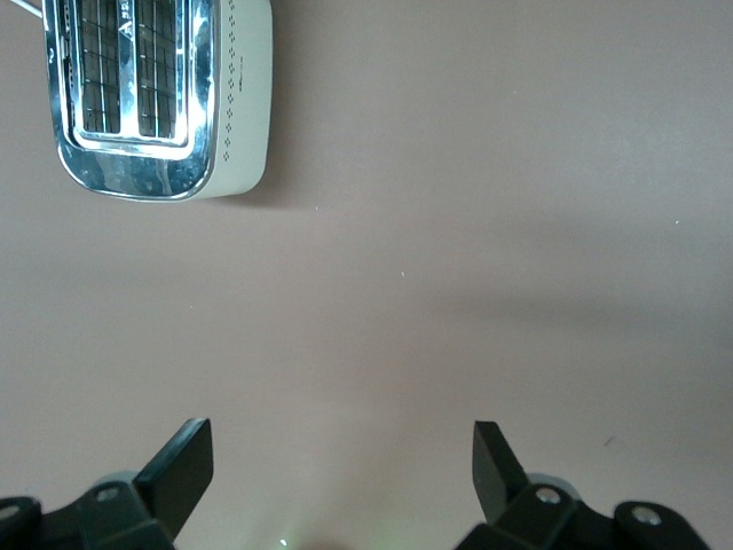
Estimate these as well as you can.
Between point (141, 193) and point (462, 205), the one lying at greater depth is point (462, 205).
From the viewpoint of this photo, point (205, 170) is 40.3 centimetres away.
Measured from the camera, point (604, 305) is 57.4 centimetres away.
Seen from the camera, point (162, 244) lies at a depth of 60.4 centimetres.
